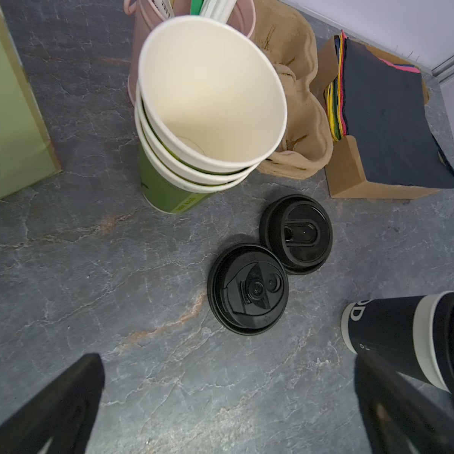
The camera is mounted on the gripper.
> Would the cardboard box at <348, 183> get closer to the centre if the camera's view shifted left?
No
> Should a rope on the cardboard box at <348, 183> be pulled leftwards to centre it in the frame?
Yes
